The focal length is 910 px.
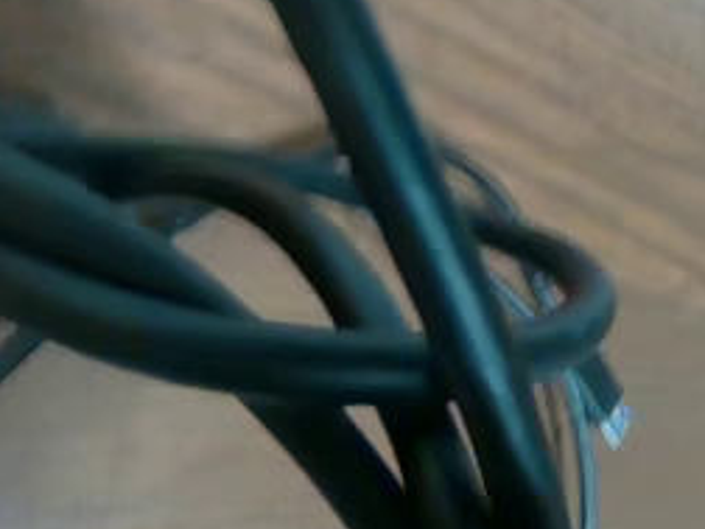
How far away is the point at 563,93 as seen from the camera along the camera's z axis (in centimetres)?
28.7

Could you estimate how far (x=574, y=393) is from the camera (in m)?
0.276

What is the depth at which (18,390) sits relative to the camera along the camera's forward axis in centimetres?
17.6

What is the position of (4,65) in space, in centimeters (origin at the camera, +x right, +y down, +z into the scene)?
(-6.1, -3.5, 17.9)

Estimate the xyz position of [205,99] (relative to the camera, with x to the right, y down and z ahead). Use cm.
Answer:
(-3.0, -3.5, 20.4)

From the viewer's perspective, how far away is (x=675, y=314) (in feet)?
1.070

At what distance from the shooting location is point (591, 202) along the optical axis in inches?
11.57

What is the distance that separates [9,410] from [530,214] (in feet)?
0.507

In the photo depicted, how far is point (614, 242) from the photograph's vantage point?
302 millimetres

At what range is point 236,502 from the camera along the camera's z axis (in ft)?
0.666

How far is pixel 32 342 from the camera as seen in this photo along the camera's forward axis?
0.586ft

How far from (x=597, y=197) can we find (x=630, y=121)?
0.119 ft

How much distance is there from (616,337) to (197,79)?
16.7cm

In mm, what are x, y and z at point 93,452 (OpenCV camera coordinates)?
(-48, 36, 185)

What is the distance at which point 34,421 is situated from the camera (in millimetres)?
178

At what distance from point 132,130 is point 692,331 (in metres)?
0.229
